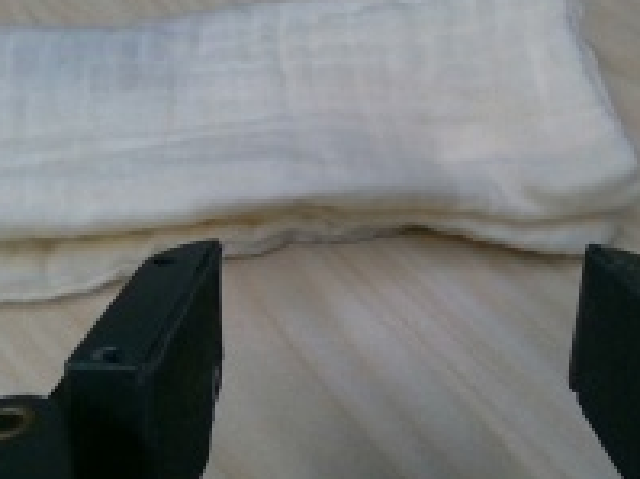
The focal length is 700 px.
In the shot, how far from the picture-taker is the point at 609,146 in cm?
15.5

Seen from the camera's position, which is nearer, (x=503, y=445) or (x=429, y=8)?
(x=503, y=445)

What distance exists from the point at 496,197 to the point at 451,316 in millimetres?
30

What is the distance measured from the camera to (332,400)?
137 millimetres

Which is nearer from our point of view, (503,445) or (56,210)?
(503,445)

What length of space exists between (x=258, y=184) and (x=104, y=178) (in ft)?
0.115

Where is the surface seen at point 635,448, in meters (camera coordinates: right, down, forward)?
(0.037, 0.025, 0.081)

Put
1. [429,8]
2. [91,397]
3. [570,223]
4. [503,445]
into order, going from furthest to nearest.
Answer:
1. [429,8]
2. [570,223]
3. [503,445]
4. [91,397]

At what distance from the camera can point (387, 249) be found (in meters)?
0.154

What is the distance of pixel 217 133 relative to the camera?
0.162m

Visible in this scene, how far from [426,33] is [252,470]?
0.357ft

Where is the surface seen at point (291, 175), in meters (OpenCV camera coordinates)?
(-0.006, -0.014, 0.156)

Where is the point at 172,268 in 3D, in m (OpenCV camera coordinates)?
(-0.019, 0.004, 0.089)

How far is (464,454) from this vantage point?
0.427 ft

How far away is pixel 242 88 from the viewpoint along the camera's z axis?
0.549ft

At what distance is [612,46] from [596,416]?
0.411 feet

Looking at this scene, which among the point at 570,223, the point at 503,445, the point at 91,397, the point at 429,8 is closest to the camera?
the point at 91,397

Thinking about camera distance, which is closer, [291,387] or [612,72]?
[291,387]

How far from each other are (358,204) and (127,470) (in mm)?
97

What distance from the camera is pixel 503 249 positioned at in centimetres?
15.3

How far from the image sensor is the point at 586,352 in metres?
0.093

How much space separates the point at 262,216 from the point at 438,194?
0.040 metres

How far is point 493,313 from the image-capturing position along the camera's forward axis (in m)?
0.145
